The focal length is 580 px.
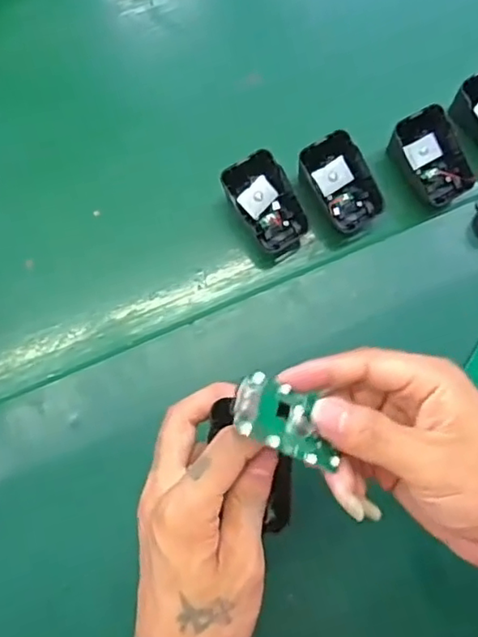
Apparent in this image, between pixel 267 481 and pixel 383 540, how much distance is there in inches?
6.05

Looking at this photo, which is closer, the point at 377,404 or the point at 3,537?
the point at 377,404

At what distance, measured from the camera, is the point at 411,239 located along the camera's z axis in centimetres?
43.6

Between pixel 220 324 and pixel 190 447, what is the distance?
0.12m

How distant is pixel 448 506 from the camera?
266 millimetres

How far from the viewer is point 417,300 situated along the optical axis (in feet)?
1.41

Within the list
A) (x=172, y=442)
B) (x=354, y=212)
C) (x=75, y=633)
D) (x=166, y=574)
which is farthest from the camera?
(x=354, y=212)

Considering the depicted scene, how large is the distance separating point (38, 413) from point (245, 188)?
0.704 feet

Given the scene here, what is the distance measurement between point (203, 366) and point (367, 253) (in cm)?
14.7

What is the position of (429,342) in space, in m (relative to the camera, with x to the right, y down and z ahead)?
(0.137, 0.017, 0.424)

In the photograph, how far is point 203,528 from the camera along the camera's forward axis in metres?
0.27

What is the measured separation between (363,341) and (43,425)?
0.23 m

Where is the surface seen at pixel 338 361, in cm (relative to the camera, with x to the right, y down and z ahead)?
(4.9, 2.1, 28.9)

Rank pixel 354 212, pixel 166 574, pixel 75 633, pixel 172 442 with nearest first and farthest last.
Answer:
1. pixel 166 574
2. pixel 172 442
3. pixel 75 633
4. pixel 354 212

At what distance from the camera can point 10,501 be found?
15.47 inches

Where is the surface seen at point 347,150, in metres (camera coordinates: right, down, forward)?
(0.080, -0.124, 0.423)

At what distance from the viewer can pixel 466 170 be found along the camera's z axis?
0.44 m

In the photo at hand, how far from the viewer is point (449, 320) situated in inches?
16.78

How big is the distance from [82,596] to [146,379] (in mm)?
144

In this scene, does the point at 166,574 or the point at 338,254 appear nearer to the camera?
the point at 166,574

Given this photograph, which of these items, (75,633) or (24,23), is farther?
(24,23)

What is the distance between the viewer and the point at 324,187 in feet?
1.42

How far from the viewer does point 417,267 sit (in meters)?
0.43
